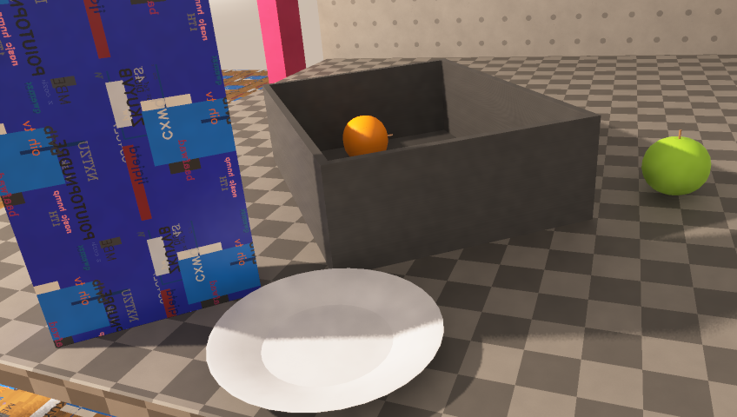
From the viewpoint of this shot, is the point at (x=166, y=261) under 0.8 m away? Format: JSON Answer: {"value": true}
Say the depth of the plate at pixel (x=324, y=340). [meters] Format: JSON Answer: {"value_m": 0.497}
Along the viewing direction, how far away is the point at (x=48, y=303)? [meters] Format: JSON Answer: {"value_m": 0.507}
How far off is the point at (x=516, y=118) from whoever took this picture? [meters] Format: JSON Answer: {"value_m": 0.767}
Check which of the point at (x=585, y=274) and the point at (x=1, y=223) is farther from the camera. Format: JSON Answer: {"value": "point at (x=1, y=223)"}
